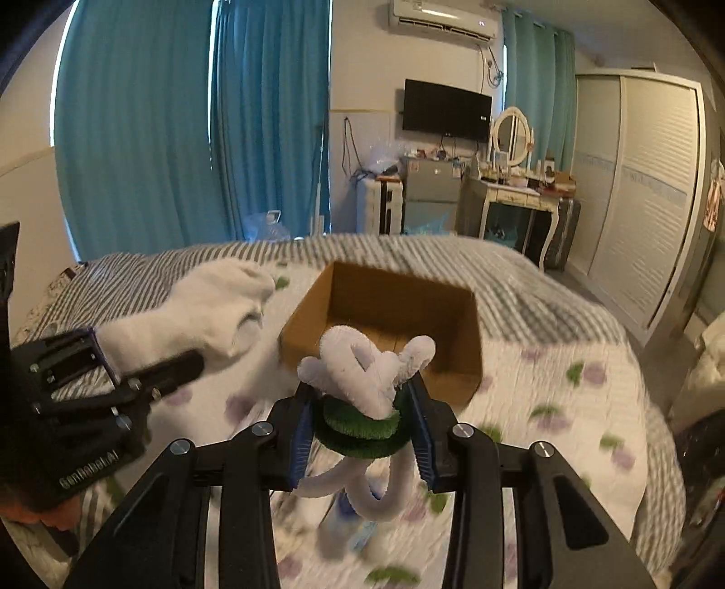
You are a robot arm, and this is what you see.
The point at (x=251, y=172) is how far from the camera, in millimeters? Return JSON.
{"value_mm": 1929}
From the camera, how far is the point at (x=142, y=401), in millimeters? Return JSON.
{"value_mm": 91}
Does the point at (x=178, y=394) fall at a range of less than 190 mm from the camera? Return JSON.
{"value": false}
